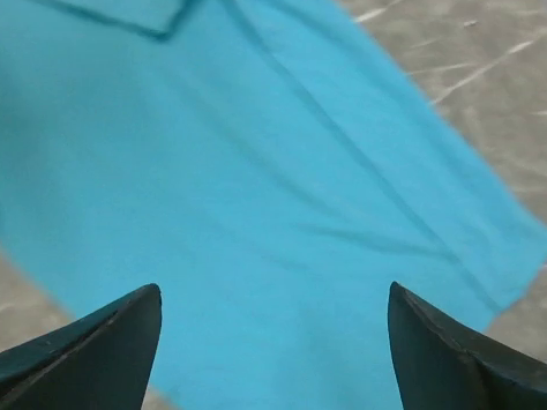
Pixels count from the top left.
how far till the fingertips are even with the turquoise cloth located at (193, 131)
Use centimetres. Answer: about 22.8 centimetres
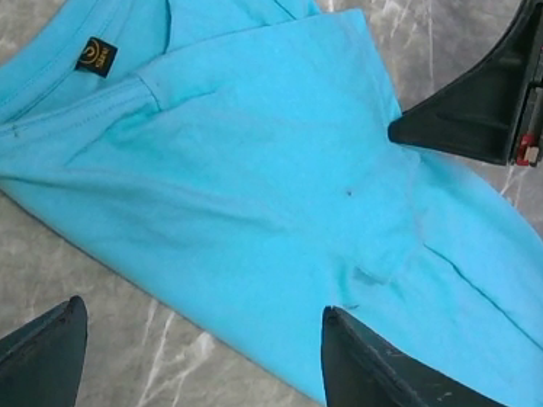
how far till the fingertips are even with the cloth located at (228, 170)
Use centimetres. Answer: about 16.0 centimetres
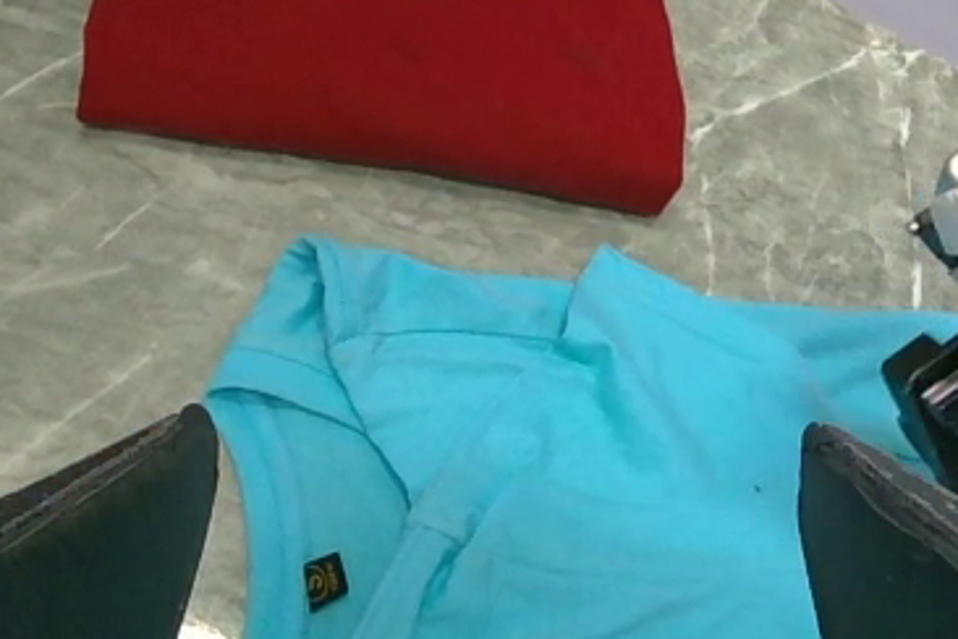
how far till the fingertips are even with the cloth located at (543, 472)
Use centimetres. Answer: about 14.1 centimetres
